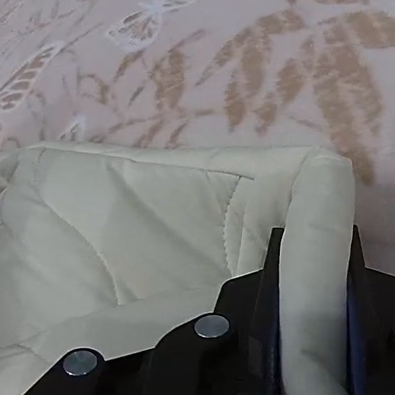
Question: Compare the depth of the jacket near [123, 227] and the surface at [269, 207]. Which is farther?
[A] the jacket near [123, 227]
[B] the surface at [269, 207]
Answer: A

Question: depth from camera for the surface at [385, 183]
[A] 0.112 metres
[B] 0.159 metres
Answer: A

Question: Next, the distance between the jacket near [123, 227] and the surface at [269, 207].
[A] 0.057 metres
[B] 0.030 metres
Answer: A

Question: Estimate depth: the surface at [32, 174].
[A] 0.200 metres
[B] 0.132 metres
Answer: A

